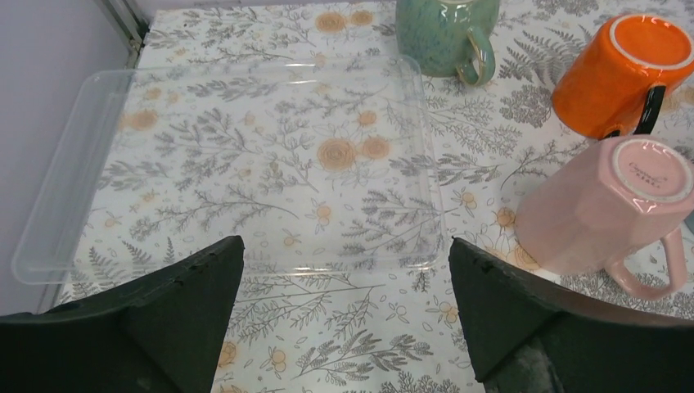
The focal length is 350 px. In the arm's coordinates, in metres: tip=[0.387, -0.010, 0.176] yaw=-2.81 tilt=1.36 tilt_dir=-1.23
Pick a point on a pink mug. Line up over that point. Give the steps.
Pink mug: at (613, 204)
Going straight down, the gripper lands at: (351, 314)
Gap right in the picture ≈ 0.168 m
Gap up in the picture ≈ 0.048 m
Picture right, in the arm's axes = (cos(yaw), sin(yaw)) = (cos(-2.81), sin(-2.81)) = (-0.946, -0.326)
Picture up, in the arm's axes = (-sin(yaw), cos(yaw)) = (0.326, -0.946)
Move = gap right * picture right + gap up * picture up = 0.168 * (-0.946, -0.326) + 0.048 * (0.326, -0.946) = (-0.143, -0.100) m
Target = tip + move = (0.387, -0.010) + (-0.143, -0.100) = (0.244, -0.110) m
Length of the move = sqrt((-0.143)^2 + (-0.100)^2) = 0.174 m
Lined up before moving (within 0.02 m)? 0.174 >= 0.02, so no
